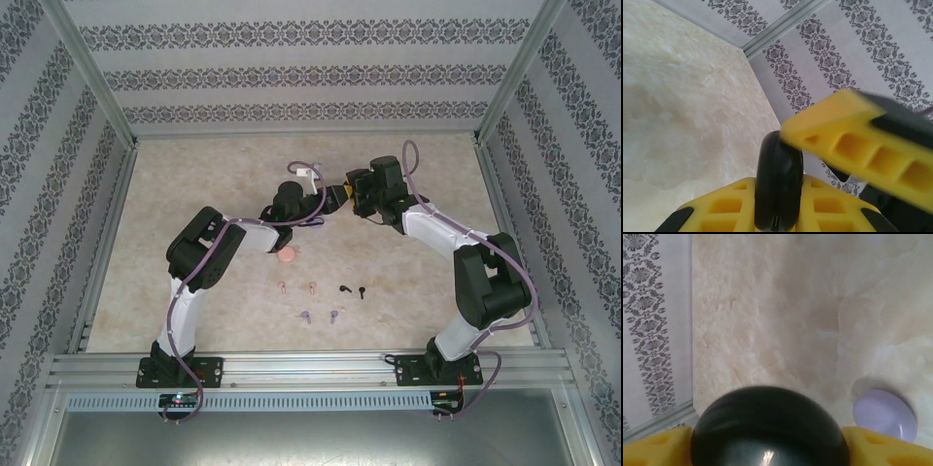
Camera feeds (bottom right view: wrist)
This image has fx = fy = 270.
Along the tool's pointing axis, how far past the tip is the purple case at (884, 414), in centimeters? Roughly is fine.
Approximately 8 cm.
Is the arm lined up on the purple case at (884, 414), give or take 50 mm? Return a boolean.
false
